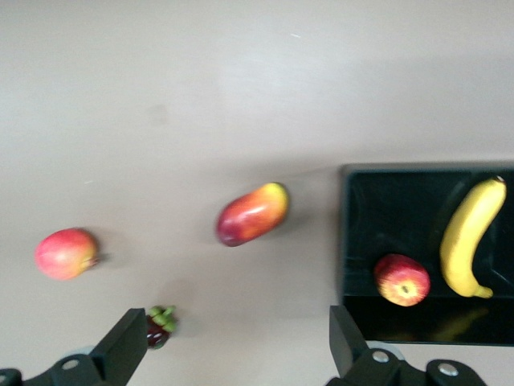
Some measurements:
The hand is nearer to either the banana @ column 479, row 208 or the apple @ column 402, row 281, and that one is the apple.
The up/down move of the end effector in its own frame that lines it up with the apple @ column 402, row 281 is 3.1 inches down.
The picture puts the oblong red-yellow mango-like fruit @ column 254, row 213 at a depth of 17.3 inches.
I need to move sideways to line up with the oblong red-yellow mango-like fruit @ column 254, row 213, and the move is 0.1 inches right.
